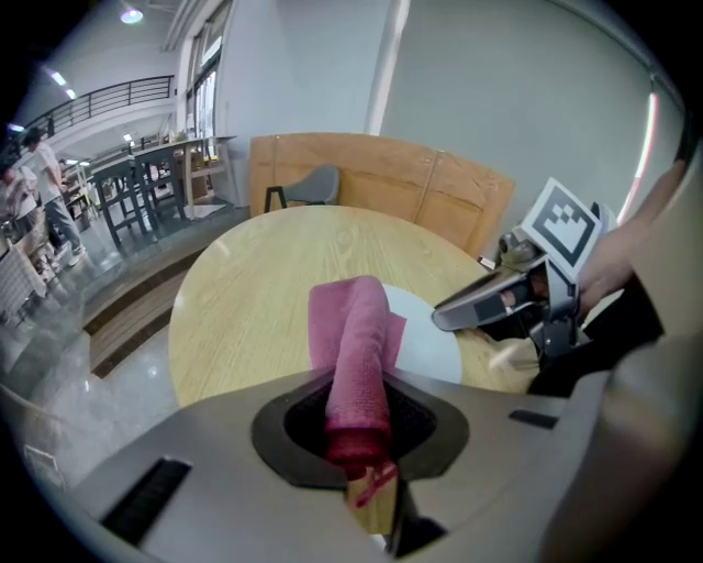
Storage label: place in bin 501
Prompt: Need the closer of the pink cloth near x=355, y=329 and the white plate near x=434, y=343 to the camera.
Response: The pink cloth.

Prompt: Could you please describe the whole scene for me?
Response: A gripper is held over a round wooden table in a large indoor space with tall chairs and a railing in the background. Another gripper with a black-and-white square marker is on the right, with a person's arm beside it. A few people are standing off to the left.

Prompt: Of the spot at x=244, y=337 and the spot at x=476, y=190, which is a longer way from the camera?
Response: The spot at x=476, y=190.

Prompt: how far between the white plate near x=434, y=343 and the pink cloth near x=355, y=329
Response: 11.4 centimetres.

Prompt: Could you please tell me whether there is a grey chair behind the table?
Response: Yes, there is.

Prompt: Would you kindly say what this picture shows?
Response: It shows a wide-angle view from a gripper working with a pink cloth and a white plate at a round table.

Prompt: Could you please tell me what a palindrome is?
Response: A palindrome is a word or phrase that reads the same forwards and backwards.

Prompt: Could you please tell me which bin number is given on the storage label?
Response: The label gives bin 501.

